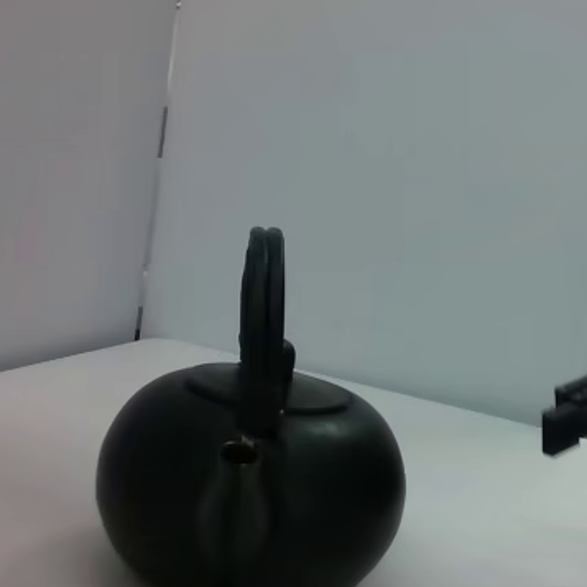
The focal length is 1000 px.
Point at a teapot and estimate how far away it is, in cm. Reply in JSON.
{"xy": [254, 492], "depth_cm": 36.4}
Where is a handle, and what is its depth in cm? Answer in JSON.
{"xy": [265, 314], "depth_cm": 39.0}
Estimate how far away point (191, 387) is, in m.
0.42
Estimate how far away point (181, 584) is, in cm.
39.9
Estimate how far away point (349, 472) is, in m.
0.41
